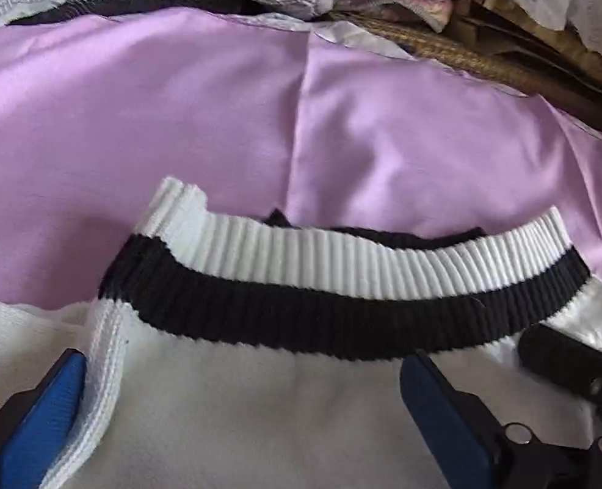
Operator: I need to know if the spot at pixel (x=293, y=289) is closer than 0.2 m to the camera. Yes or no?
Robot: yes
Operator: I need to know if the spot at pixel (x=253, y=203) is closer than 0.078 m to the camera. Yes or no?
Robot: no
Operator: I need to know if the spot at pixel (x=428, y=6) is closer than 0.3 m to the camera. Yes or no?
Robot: no
